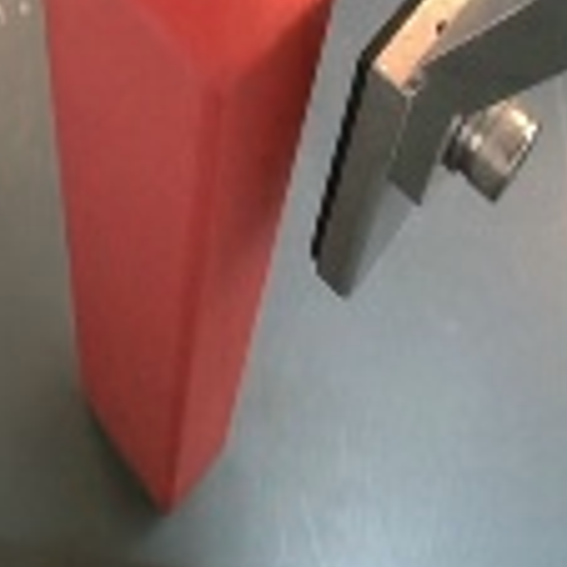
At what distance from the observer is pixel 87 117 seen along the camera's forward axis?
0.127 metres

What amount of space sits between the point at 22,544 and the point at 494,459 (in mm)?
140

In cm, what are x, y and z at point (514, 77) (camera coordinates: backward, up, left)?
(-10.6, 2.0, -2.9)

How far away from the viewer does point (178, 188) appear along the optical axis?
114mm

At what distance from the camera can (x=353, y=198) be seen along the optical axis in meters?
0.132

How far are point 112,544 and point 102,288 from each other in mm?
80

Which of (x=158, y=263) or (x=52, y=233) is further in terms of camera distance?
(x=52, y=233)

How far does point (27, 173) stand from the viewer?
0.258 metres

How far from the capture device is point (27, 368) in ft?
0.770

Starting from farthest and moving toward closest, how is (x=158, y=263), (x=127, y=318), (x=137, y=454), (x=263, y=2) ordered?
(x=137, y=454), (x=127, y=318), (x=158, y=263), (x=263, y=2)

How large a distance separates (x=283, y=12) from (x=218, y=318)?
0.191 feet

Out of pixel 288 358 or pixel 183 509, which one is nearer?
pixel 183 509

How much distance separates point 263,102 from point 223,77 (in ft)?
0.042

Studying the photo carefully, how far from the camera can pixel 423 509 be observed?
243 mm

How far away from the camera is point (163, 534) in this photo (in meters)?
0.226

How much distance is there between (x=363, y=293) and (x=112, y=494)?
0.094m

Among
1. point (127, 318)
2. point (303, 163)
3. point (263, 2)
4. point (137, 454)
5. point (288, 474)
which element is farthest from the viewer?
point (303, 163)

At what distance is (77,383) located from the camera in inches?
9.31

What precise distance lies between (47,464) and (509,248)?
6.30 inches

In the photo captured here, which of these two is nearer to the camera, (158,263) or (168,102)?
(168,102)

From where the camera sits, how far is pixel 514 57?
0.103 meters

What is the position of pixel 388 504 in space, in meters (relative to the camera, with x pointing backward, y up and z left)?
(-0.242, -0.048, -0.029)

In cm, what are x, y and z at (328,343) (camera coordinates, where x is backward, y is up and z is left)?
(-25.6, -1.4, -1.3)
